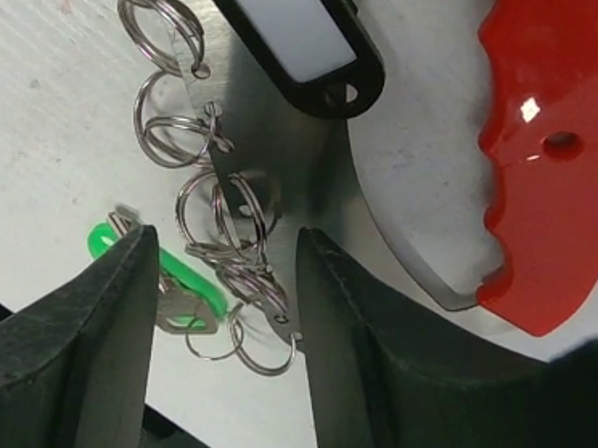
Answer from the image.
Operator: In three-dimensional space, how far apart are point (438, 137) and point (246, 150)?
Robot: 4.3 cm
Operator: How far does the camera sit from point (140, 10)?
Robot: 13.4 cm
Operator: How far is point (306, 296) from me, looking through this camera?
Robot: 12.8 cm
Operator: Which sits further from the lens, point (246, 150) or point (381, 7)?
Robot: point (246, 150)
Operator: At what distance from the camera does point (587, 252) appear?
Robot: 14.7 cm
Operator: What's the distance from my viewpoint to point (303, 87)?
Robot: 12.8 cm
Operator: Estimate how far from the lens point (438, 137) is.
Robot: 14.1 cm
Operator: Point (381, 7) to point (306, 296), how far?
Robot: 5.9 cm
